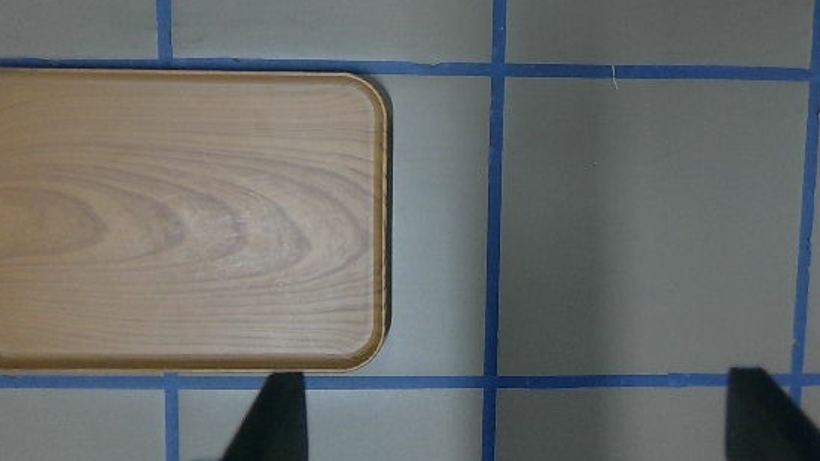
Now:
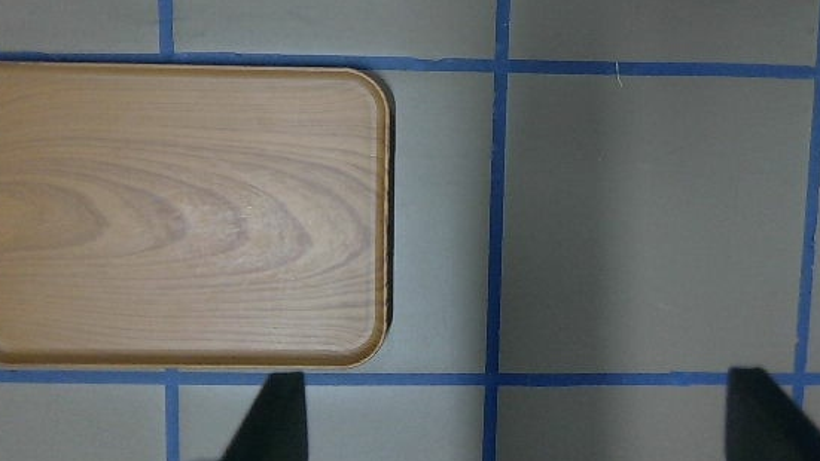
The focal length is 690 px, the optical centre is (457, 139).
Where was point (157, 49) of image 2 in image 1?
[155, 55]
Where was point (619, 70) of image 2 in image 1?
[616, 73]
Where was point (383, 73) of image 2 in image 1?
[381, 78]
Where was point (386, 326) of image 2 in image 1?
[384, 329]
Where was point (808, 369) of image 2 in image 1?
[805, 370]
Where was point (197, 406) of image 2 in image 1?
[196, 410]
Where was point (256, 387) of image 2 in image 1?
[256, 390]
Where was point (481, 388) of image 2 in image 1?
[480, 391]
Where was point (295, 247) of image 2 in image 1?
[294, 251]
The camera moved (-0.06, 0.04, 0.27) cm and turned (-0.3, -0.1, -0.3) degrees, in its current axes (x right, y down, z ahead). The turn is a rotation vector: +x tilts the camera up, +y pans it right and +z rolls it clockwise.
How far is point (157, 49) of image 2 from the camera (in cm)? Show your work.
Match in image 1: (155, 55)
Lens distortion: small
With the camera's turn undone = (155, 55) rotated by (0.3, 0.1, 0.3) degrees = (157, 50)
Shift in y = 50 - 49 = 1 px, too small to triangulate
Depth by eye ~ 50.0 cm
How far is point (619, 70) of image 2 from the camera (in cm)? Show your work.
Match in image 1: (616, 73)
Lens distortion: small
With the camera's turn undone = (616, 73) rotated by (0.3, 0.1, 0.3) degrees = (618, 70)
Shift in x = 618 - 619 = -1 px, too small to triangulate
Depth by eye ~ 51.6 cm
